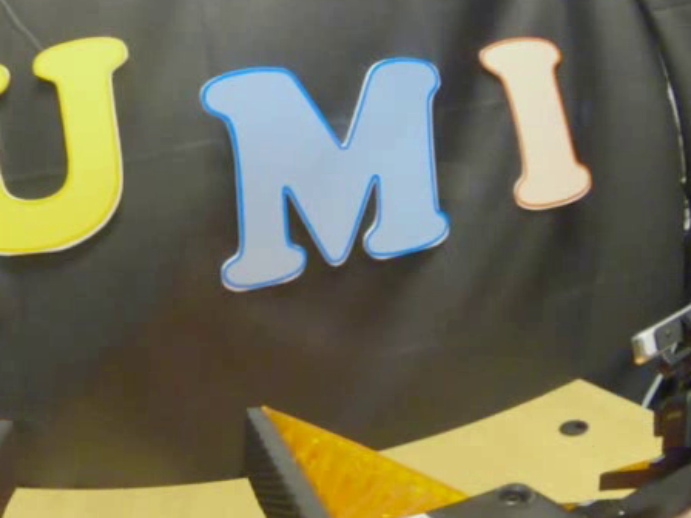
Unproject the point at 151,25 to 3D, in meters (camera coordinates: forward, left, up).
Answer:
(0.605, 0.257, 0.390)

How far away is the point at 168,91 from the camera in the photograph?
62.4 centimetres

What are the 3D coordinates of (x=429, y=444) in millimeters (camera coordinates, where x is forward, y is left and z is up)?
(840, -184, -370)

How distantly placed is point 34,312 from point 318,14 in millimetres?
675

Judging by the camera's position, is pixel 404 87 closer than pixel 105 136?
No

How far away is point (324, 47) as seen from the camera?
0.699m

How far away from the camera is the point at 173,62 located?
62.2 centimetres

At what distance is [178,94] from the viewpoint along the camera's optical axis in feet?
2.064

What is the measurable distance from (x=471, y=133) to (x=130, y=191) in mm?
563

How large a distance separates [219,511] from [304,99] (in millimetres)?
715

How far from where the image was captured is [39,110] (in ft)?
1.844

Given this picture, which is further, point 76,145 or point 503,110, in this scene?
point 503,110

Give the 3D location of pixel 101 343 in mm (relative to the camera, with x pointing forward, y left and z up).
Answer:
(635, 338, -146)

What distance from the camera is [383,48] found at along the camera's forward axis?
0.735 m

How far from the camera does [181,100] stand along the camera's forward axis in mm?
632

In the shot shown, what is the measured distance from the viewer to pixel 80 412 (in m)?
0.639

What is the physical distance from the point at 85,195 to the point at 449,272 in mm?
585

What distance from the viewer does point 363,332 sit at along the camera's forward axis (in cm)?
77.3

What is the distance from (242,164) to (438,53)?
408 mm

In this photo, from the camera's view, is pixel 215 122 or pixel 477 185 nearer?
pixel 215 122

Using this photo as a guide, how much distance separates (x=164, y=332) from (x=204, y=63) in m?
0.447
